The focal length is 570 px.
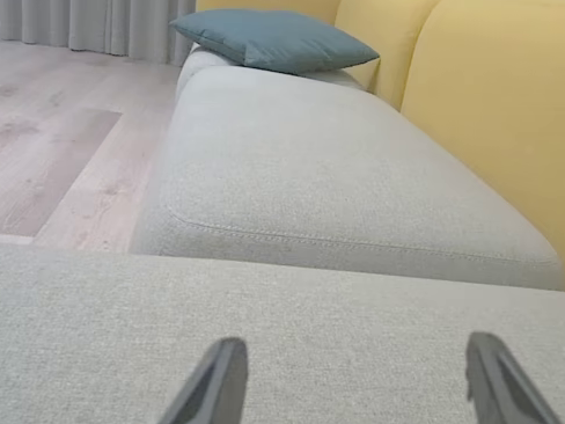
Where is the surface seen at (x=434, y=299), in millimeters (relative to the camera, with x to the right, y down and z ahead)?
(126, 72, 456)

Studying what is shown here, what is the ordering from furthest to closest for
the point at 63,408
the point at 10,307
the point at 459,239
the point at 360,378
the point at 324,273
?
the point at 459,239
the point at 324,273
the point at 10,307
the point at 360,378
the point at 63,408

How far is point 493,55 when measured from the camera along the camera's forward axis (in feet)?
3.80

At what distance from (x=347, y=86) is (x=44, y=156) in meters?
0.92

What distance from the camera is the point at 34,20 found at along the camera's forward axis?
363.8cm

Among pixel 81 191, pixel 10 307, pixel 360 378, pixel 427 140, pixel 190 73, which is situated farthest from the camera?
pixel 190 73

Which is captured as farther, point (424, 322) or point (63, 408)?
point (424, 322)

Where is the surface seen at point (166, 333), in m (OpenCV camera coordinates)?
(-0.072, 0.076, 0.357)

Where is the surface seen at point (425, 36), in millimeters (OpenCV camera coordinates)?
(391, -472, 1589)

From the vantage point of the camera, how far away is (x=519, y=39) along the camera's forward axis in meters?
1.07

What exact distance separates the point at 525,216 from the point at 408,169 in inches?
8.84

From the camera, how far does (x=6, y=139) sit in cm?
190.3

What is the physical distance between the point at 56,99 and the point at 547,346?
2.44 meters

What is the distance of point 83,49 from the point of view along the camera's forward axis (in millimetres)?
3714

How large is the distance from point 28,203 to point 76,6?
8.247 ft

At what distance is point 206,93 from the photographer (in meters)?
1.24

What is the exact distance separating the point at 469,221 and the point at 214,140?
0.39 meters

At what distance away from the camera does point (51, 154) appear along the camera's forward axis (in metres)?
1.83

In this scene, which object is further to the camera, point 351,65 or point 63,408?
point 351,65

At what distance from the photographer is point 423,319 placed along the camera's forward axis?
0.41m

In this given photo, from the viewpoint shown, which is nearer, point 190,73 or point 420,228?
point 420,228

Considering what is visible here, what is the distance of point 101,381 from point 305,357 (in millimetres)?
117

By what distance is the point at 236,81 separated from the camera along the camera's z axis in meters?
1.35
